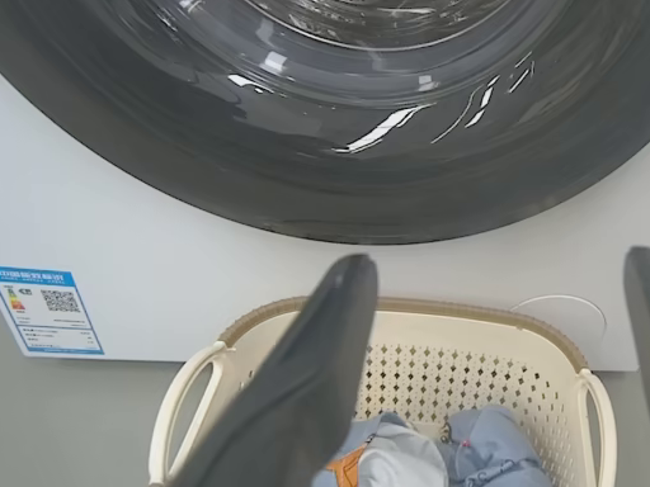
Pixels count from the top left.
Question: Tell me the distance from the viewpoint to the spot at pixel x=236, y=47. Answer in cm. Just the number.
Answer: 44.6

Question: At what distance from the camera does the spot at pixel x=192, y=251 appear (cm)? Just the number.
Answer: 55.2

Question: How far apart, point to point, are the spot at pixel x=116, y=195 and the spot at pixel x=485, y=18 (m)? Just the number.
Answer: 0.301

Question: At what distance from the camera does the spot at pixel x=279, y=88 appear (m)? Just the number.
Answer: 0.449

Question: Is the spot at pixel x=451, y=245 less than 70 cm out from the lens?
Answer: yes

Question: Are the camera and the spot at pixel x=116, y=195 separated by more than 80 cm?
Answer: no

